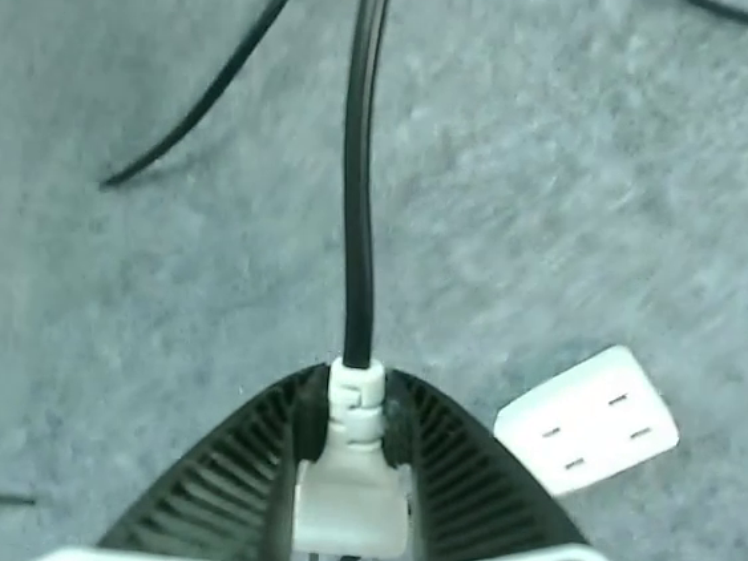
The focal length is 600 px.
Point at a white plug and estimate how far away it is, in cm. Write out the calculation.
Pixel: (597, 420)
Edge pixels: (558, 377), (610, 475)
Apparent size = √((610 - 558)² + (475 - 377)²) = 111 px
Physical size ≈ 3.2 cm
Distance = focal length · physical size / apparent size = 600 · 3.2 / 111 = 17.3 cm
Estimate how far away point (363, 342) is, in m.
0.11
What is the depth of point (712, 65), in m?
0.16
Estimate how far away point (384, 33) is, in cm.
18.3
